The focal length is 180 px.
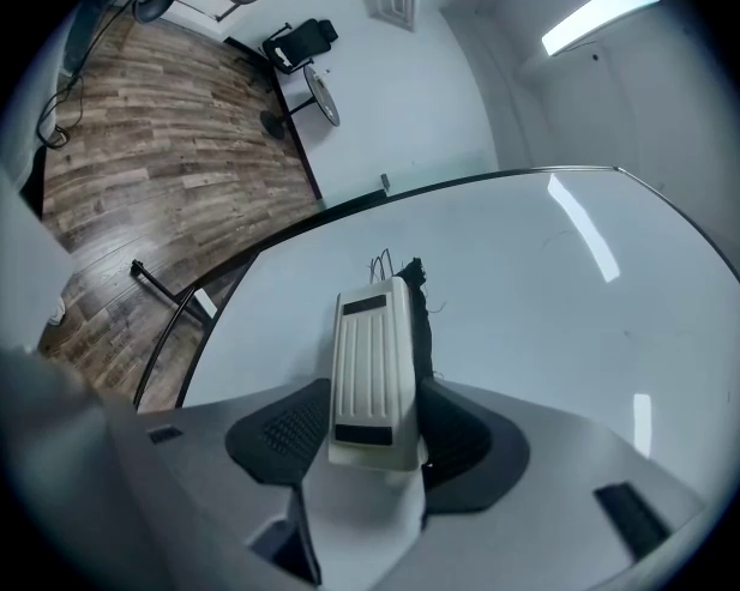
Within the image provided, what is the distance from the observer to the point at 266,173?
56.75 inches

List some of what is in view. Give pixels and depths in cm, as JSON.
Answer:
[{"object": "cream ribbed eraser", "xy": [373, 360], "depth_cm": 9.5}]

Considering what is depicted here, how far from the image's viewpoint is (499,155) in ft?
5.332

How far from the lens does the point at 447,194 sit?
0.246 m

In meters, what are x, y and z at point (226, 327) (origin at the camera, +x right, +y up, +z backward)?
(-0.223, -0.050, -0.237)

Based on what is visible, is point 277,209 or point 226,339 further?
point 277,209

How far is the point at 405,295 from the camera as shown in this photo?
0.108 meters

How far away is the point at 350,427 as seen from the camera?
0.268 feet

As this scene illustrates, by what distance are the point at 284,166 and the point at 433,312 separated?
239.6 cm

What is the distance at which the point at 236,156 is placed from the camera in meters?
1.102

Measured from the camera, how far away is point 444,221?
205 mm

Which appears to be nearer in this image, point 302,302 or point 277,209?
point 302,302

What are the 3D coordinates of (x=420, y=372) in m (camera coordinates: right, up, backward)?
(0.028, -0.043, -0.095)

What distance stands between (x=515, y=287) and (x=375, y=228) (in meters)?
0.188

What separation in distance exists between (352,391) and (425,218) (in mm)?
217

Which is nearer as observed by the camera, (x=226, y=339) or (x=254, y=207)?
(x=226, y=339)

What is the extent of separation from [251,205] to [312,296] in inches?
62.40

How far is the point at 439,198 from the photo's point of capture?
0.810 feet
